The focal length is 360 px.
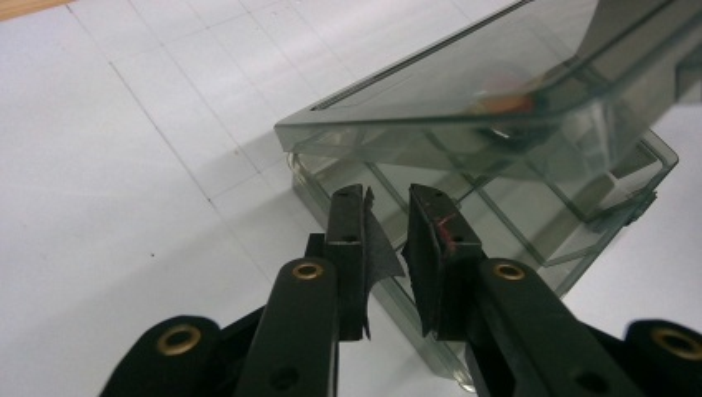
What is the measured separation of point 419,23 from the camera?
272mm

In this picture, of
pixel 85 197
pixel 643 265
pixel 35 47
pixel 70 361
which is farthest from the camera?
pixel 643 265

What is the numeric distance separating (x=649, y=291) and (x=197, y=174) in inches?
11.13

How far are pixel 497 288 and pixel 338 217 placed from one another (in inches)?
1.63

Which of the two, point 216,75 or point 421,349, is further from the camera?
point 216,75

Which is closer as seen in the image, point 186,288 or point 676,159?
point 186,288

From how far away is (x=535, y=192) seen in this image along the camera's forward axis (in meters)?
0.234

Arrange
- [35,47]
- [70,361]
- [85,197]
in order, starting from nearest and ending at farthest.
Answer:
1. [70,361]
2. [85,197]
3. [35,47]

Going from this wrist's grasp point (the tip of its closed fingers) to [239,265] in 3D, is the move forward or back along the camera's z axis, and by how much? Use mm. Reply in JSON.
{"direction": "forward", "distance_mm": 65}

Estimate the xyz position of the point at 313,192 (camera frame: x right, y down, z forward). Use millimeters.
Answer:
(-19, -3, 186)

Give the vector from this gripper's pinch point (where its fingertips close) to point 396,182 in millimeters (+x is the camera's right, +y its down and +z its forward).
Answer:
(17, -17, 97)

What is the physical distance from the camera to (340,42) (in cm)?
24.8

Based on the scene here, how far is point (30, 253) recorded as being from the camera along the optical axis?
160 millimetres

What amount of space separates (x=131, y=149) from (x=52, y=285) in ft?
0.240

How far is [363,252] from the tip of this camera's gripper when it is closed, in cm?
3.4

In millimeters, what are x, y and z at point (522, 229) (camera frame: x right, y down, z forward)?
(106, 19, 221)

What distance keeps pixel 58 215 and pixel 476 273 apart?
0.190 metres

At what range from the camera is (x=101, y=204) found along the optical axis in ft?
0.573

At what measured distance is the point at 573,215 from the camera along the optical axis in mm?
234

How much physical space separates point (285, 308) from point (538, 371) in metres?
0.039

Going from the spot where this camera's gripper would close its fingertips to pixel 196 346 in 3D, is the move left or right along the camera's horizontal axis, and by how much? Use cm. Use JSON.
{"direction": "left", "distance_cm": 3.5}

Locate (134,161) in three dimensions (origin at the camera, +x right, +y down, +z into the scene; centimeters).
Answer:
(-11.3, -2.0, 18.6)

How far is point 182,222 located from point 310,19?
16.4 centimetres

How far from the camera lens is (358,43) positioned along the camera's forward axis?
251 mm

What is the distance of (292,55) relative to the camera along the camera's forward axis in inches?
9.22

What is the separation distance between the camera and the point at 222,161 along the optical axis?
0.197m

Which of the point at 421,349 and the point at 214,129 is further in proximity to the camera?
the point at 214,129
